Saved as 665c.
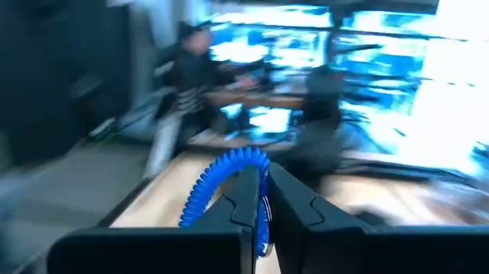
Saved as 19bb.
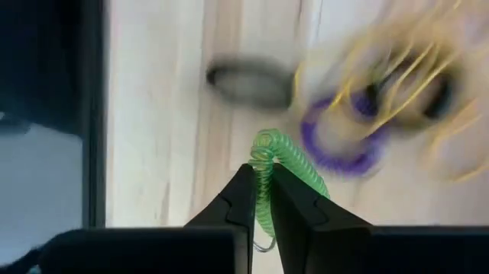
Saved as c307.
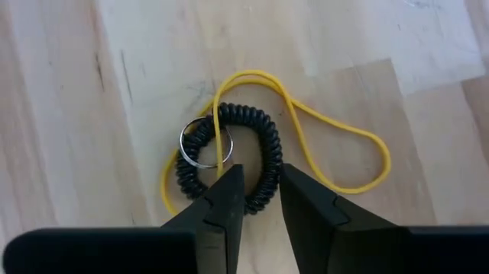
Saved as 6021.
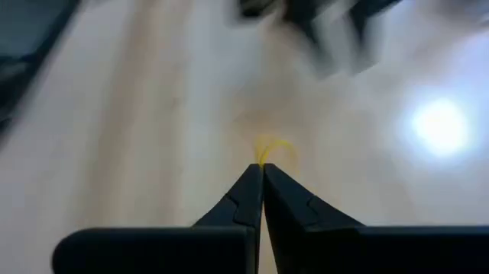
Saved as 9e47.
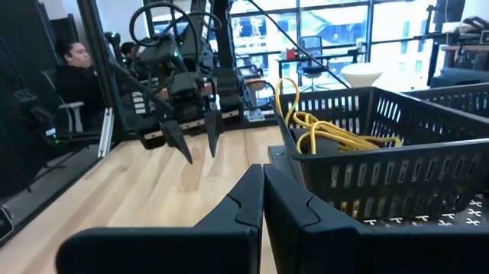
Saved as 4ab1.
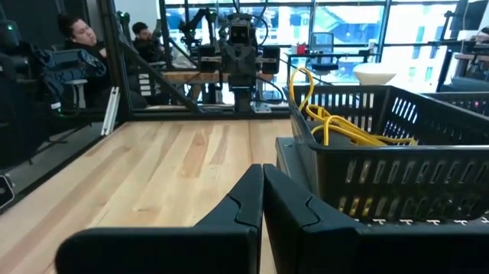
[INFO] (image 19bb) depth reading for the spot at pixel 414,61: 16 centimetres
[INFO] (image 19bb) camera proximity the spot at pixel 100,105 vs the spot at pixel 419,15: The spot at pixel 419,15
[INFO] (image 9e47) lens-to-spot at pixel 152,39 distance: 44 centimetres
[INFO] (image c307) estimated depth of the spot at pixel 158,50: 12 centimetres
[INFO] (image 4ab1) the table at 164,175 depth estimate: 47 centimetres
